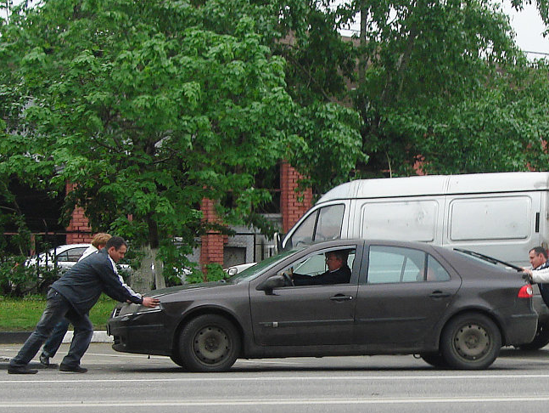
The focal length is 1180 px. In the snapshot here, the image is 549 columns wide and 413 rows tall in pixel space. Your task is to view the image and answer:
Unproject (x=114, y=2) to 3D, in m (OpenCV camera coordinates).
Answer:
(-2.93, -3.72, 21.90)

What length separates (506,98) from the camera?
1179 inches

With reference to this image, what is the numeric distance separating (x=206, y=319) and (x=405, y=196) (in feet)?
18.6

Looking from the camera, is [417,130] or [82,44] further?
[417,130]

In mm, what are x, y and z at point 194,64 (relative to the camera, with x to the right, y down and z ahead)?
(-1309, -2333, 19596)

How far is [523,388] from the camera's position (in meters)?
11.5

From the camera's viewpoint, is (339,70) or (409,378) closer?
(409,378)

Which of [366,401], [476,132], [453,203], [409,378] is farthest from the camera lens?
[476,132]

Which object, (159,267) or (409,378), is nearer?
(409,378)

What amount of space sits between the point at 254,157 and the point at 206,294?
727cm

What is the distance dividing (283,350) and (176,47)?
8.58 m

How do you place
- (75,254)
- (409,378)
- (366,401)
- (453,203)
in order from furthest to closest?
(75,254) → (453,203) → (409,378) → (366,401)

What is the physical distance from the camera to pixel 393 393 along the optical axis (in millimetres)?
11111

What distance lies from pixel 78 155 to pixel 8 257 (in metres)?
11.3

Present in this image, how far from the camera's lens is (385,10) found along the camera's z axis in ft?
86.5

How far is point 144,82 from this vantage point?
19.6 meters

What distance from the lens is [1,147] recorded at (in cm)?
2214

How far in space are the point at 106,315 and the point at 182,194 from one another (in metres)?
3.47

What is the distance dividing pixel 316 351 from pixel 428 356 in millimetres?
1698

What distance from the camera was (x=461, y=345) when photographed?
1351cm

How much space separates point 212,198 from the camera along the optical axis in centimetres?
2061

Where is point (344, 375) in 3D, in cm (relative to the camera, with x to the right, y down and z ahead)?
(78, 187, 1308)

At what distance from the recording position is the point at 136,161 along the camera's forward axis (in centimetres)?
2083
